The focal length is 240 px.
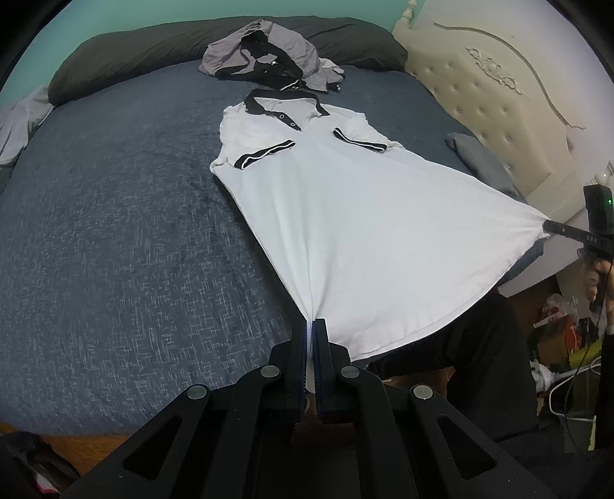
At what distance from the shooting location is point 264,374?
7.7 cm

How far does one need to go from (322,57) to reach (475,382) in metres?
1.33

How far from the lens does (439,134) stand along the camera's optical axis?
79.4 cm

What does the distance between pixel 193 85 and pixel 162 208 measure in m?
0.53

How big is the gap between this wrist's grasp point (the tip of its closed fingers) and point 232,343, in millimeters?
218

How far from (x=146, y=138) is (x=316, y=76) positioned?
0.63 metres

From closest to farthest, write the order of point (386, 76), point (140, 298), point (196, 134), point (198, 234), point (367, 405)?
point (367, 405), point (140, 298), point (198, 234), point (196, 134), point (386, 76)

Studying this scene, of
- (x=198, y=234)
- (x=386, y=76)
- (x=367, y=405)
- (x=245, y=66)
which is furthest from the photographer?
(x=386, y=76)

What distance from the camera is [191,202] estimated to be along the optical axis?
0.38 m

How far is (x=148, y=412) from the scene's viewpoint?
8.84 inches

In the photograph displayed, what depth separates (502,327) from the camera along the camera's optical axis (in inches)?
12.80

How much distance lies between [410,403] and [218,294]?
0.32m

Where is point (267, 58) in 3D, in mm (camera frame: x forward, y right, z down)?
(591, -133, -699)

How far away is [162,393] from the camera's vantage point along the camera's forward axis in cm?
24.5

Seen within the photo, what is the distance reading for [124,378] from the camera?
23.4 centimetres

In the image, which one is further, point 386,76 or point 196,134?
point 386,76

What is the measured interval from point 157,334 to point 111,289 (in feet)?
0.37

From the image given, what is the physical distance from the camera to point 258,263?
1.207 ft

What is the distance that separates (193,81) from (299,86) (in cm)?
37.7

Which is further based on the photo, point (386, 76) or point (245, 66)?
point (386, 76)

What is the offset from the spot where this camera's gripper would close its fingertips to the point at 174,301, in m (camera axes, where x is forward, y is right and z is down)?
(0.177, -0.192, 0.026)

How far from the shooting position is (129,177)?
0.37m

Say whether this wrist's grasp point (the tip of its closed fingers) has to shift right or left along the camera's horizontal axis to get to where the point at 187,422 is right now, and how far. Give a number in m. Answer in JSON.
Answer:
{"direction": "left", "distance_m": 0.034}

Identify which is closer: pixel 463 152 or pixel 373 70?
pixel 463 152

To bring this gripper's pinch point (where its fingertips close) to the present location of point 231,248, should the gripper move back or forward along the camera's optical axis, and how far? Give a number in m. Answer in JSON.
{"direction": "forward", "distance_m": 0.238}

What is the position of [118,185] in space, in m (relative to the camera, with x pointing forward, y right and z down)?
(0.357, -0.385, -0.155)

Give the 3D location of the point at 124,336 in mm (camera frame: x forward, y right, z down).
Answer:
(260, -267, 112)
